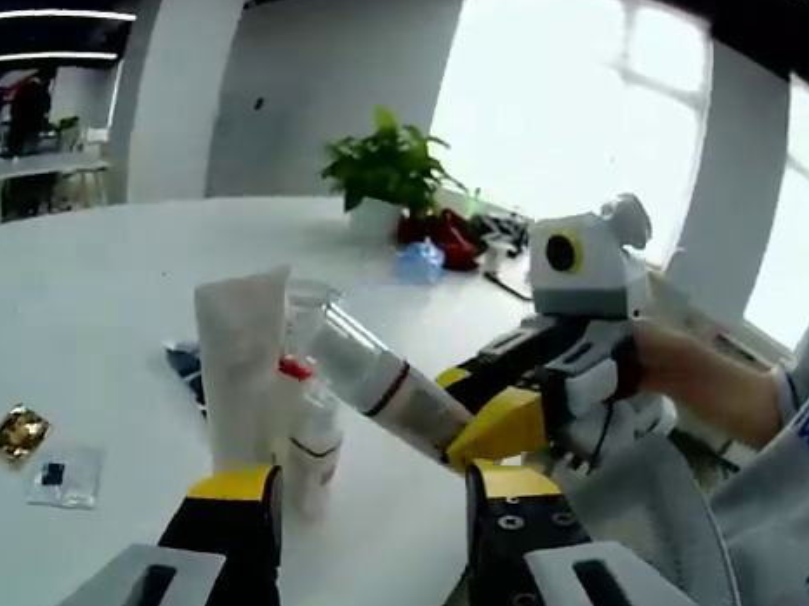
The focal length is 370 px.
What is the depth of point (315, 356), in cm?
13.4
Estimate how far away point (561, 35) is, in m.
1.597
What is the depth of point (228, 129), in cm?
300.0
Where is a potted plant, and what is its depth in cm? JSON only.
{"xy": [386, 172], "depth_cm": 87.5}
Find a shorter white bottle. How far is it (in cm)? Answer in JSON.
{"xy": [316, 436], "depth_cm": 21.0}
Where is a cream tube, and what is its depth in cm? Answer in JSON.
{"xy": [240, 311], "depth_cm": 16.8}
